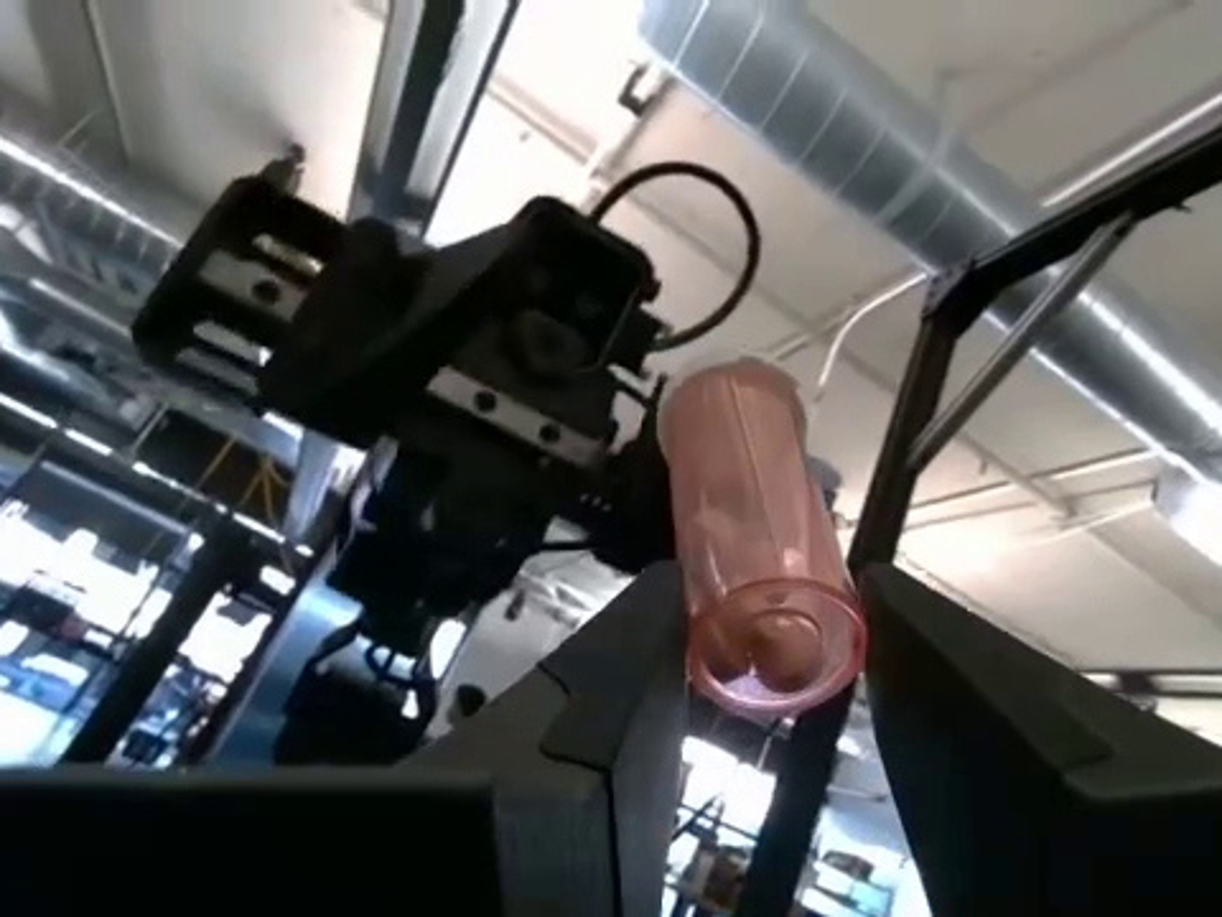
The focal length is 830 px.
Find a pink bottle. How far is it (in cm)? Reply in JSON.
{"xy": [752, 556], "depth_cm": 10.0}
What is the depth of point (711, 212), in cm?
288.9
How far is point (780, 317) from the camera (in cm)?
326.5
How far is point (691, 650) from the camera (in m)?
0.098
